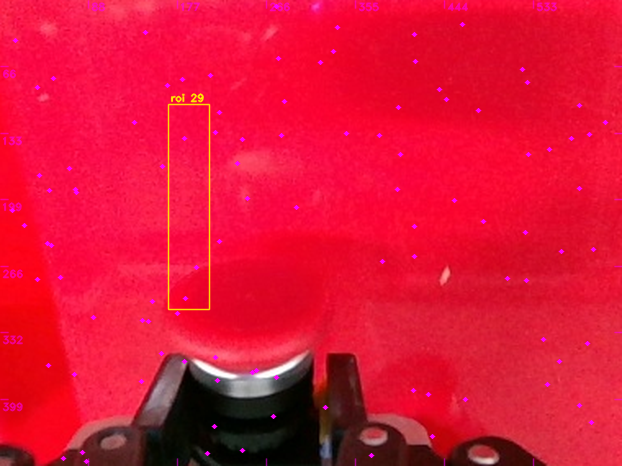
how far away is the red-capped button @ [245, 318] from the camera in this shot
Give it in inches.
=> about 5.3 in
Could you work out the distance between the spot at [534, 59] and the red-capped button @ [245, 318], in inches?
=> about 3.9 in
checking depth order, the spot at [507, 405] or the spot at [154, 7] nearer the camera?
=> the spot at [154, 7]
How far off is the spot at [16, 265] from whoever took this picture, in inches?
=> about 7.4 in
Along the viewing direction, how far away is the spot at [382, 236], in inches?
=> about 7.4 in
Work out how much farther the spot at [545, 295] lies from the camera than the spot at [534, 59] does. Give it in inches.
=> about 1.3 in
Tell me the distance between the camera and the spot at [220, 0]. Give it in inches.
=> about 6.2 in
